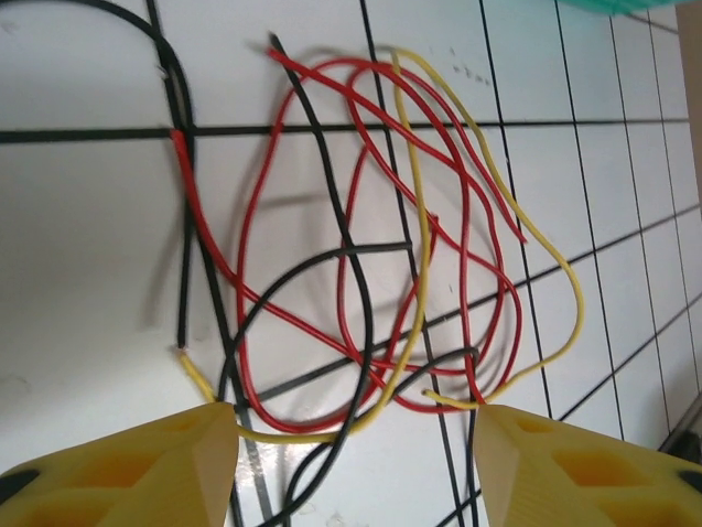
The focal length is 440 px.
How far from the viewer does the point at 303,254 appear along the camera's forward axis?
179 mm

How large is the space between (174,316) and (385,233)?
0.10m

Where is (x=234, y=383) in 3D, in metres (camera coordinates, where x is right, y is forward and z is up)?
(-0.042, 0.157, -0.043)

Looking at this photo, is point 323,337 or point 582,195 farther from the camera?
point 582,195

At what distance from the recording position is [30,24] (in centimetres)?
12.6

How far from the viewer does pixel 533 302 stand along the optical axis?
0.925 feet

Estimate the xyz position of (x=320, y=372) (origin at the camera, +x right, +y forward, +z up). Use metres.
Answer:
(-0.013, 0.180, -0.045)

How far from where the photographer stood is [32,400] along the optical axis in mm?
121

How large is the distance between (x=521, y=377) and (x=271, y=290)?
177 mm

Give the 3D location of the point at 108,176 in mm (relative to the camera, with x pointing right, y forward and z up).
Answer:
(-77, 136, 27)

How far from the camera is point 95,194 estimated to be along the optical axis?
0.13 meters

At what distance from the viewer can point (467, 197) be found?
235 mm

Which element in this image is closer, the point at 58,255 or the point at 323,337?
the point at 58,255

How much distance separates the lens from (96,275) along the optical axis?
5.23 inches

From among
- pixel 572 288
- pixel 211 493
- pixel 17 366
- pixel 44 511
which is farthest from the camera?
pixel 572 288

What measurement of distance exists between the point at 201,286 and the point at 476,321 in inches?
6.14

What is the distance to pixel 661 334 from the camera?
1.370 feet

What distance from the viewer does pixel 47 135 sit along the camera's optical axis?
0.417 feet

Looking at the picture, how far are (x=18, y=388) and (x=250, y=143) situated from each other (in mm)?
108

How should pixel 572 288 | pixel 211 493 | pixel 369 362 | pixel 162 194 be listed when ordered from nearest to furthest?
pixel 211 493 < pixel 162 194 < pixel 369 362 < pixel 572 288

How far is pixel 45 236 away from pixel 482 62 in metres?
0.24

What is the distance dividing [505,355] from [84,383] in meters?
0.22

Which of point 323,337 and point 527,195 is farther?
point 527,195
